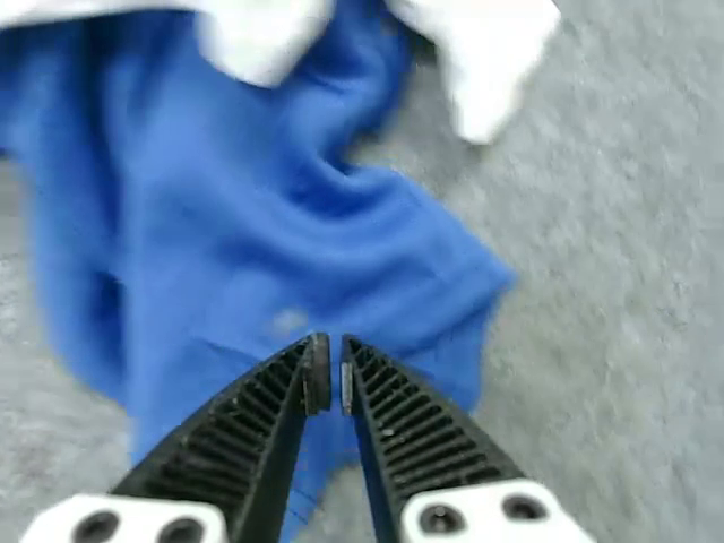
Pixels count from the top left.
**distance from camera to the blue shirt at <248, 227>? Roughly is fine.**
145 millimeters

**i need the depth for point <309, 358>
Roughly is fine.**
120 millimeters

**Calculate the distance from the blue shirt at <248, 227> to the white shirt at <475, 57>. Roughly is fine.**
102 millimeters

